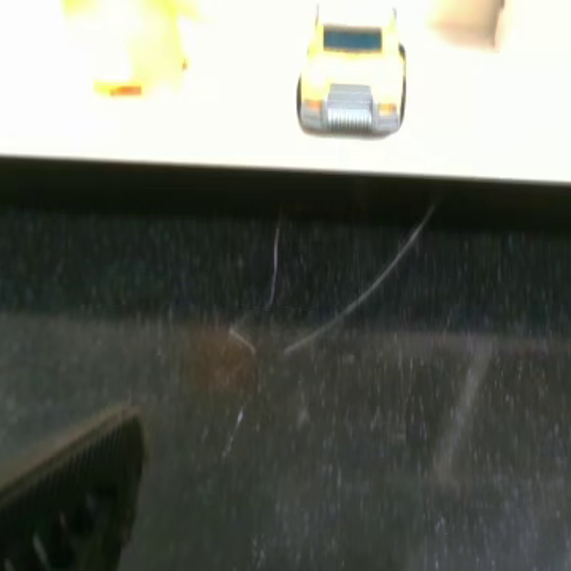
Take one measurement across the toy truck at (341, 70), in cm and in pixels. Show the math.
Real size ≈ 5.4 cm
Opposite edges: (303, 70), (405, 70)
Size in pixels = 405 − 303 = 102 px
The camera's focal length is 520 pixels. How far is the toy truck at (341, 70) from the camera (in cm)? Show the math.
Distance = focal length × real size / size in pixels = 520 × 5.4 / 102 = 27.5 cm
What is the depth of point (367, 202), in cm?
41.0
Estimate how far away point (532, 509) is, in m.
0.250
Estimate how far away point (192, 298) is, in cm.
33.7
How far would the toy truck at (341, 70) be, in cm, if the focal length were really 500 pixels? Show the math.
Distance = focal length × real size / size in pixels = 500 × 5.4 / 102 = 26.5 cm
